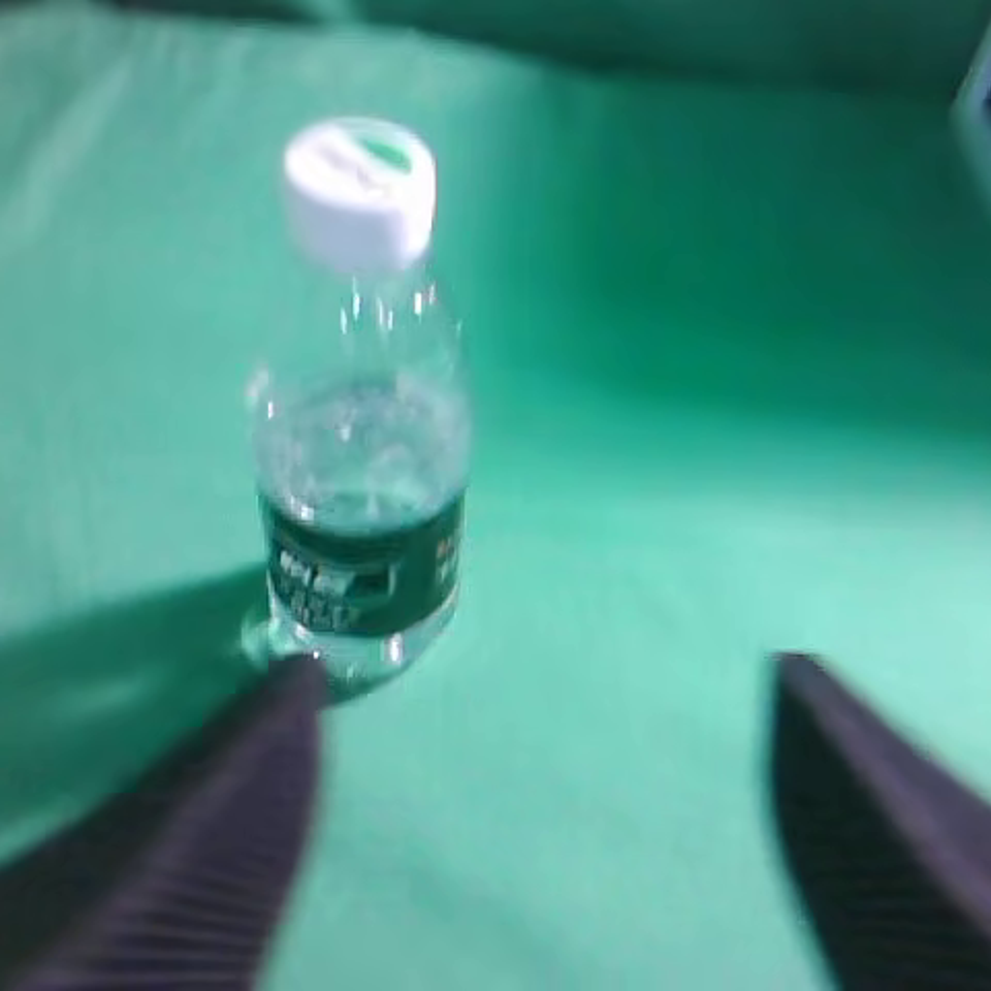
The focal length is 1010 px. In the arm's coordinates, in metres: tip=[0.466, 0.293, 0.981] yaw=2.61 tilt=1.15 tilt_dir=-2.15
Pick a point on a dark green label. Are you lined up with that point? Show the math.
Dark green label: at (341, 583)
Going straight down, the gripper lands: below the picture
Error right in the picture: about -0.043 m
Error up in the picture: about 0.109 m
Picture right, in the arm's axes = (cos(yaw), sin(yaw)) = (cos(2.61), sin(2.61)) = (-0.862, 0.507)
Picture up, in the arm's axes = (-sin(yaw), cos(yaw)) = (-0.507, -0.862)
Move = error right * picture right + error up * picture up = -0.043 * (-0.862, 0.507) + 0.109 * (-0.507, -0.862) = (-0.018, -0.116) m
New position = tip + move = (0.466, 0.293) + (-0.018, -0.116) = (0.448, 0.177) m
Distance to move = sqrt((-0.018)^2 + (-0.116)^2) = 0.117 m
Lined up (within 0.02 m)? 0.117 >= 0.02, so no
